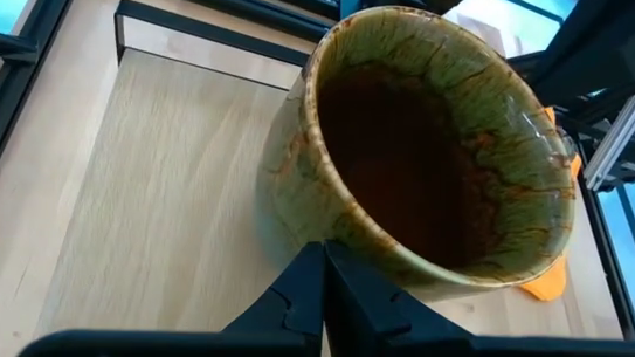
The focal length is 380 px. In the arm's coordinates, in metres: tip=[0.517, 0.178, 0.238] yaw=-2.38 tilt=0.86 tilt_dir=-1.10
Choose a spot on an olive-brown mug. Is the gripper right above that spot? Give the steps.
Olive-brown mug: at (421, 151)
Going straight down, the gripper lands at: (245, 309)
Gap right in the image: about 0.069 m
Gap up in the image: about 0.067 m
Image right, in the arm's axes = (cos(yaw), sin(yaw)) = (cos(-2.38), sin(-2.38)) = (-0.724, -0.690)
Image up, in the arm's axes = (-sin(yaw), cos(yaw)) = (0.690, -0.724)
Move = gap right * image right + gap up * image up = 0.069 * (-0.724, -0.690) + 0.067 * (0.690, -0.724) = (-0.004, -0.096) m
Target = tip + move = (0.517, 0.178) + (-0.004, -0.096) = (0.513, 0.082) m
Length of the move = sqrt((-0.004)^2 + (-0.096)^2) = 0.096 m
Lined up (within 0.02 m)? 0.096 >= 0.02, so no
